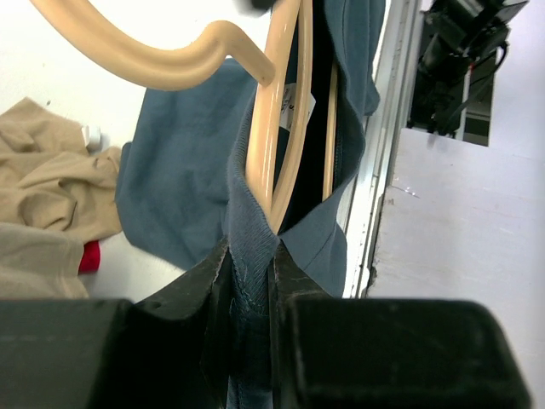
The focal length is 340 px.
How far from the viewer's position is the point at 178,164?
44.2cm

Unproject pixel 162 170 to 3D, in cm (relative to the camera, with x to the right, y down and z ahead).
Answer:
(-13.5, -4.8, 43.5)

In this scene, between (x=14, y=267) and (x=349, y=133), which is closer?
(x=349, y=133)

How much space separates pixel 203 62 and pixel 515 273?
0.477 metres

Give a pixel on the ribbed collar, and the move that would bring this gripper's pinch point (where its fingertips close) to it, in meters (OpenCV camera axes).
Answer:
(251, 256), offset (0.001, -0.001, -0.039)

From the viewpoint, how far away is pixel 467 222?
43.4 cm

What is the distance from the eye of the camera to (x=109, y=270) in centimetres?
44.2

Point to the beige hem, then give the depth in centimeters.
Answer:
(51, 196), 41.8 centimeters

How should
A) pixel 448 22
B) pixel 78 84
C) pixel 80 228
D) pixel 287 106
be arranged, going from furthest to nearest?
pixel 78 84, pixel 80 228, pixel 448 22, pixel 287 106

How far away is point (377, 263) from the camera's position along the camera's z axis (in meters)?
0.424

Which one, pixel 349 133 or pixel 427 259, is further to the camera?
pixel 427 259

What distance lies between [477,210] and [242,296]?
17.18 inches

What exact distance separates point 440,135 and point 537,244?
0.607 feet

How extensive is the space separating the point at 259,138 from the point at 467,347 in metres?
0.099

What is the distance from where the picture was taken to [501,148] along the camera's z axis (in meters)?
0.462

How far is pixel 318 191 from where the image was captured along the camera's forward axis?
207 mm

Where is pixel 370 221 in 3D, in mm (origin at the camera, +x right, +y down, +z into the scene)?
(138, 19, 444)

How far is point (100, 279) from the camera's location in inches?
17.26

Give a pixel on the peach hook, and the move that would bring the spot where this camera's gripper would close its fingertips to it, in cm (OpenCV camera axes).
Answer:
(153,64), offset (-2.2, -5.2, -6.9)

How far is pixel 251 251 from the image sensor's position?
0.364 ft
